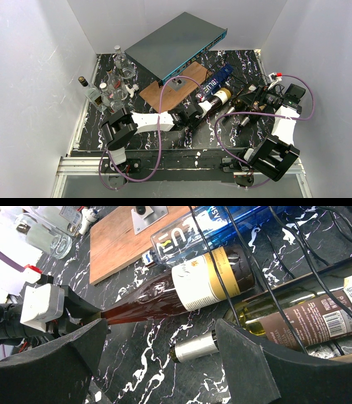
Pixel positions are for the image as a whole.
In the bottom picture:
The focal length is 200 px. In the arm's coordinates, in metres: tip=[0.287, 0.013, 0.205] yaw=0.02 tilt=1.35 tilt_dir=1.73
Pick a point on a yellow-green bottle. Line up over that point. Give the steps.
Yellow-green bottle: pixel (266, 317)
Where the gripper would land: (227, 354)
Offset right in the picture ~ 0.067 m
Offset up in the picture ~ 0.023 m
Picture right, in the arm's axes = (cos(yaw), sin(yaw)) = (cos(0.02), sin(0.02)) = (1.000, 0.020)
Picture up, in the arm's axes = (-sin(yaw), cos(yaw)) = (-0.020, 1.000)
Move = offset right * picture right + offset up * picture up = 0.067 * (1.000, 0.020) + 0.023 * (-0.020, 1.000) = (0.067, 0.024) m
Goal = tip + move = (0.287, 0.013) + (0.067, 0.024) = (0.354, 0.037) m
Length of the move = sqrt(0.067**2 + 0.024**2) = 0.071 m
Already lined up (within 0.02 m)? 0.071 >= 0.02, so no
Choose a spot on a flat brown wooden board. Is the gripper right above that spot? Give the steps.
Flat brown wooden board: pixel (120, 240)
Where the gripper would land: (227, 354)
Offset right in the picture ~ -0.234 m
Offset up in the picture ~ 0.315 m
Picture right, in the arm's axes = (cos(yaw), sin(yaw)) = (cos(0.02), sin(0.02)) = (1.000, 0.020)
Picture up, in the arm's axes = (-sin(yaw), cos(yaw)) = (-0.020, 1.000)
Move = offset right * picture right + offset up * picture up = -0.234 * (1.000, 0.020) + 0.315 * (-0.020, 1.000) = (-0.240, 0.310) m
Goal = tip + move = (0.287, 0.013) + (-0.240, 0.310) = (0.047, 0.323) m
Length of the move = sqrt((-0.240)**2 + 0.310**2) = 0.392 m
Lined up (within 0.02 m)? 0.392 >= 0.02, so no
